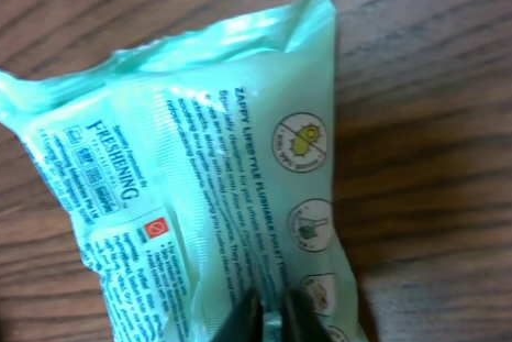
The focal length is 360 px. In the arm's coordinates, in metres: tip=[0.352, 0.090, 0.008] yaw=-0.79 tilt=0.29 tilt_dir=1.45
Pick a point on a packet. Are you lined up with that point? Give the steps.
Packet: at (177, 138)
Going straight down, the gripper lands at: (269, 309)
Gap right in the picture ≈ -0.021 m
Gap up in the picture ≈ 0.045 m
Picture right, in the arm's axes = (cos(yaw), sin(yaw)) = (cos(-0.79), sin(-0.79)) = (0.704, -0.710)
Picture up, in the arm's axes = (-sin(yaw), cos(yaw)) = (0.710, 0.704)
Move = gap right · picture right + gap up · picture up = -0.021 · (0.704, -0.710) + 0.045 · (0.710, 0.704) = (0.017, 0.047) m
Target = tip + move = (0.352, 0.090) + (0.017, 0.047) = (0.369, 0.137) m
Length of the move = √(0.017² + 0.047²) = 0.050 m
Lined up (within 0.02 m)? 0.050 ≥ 0.02, so no
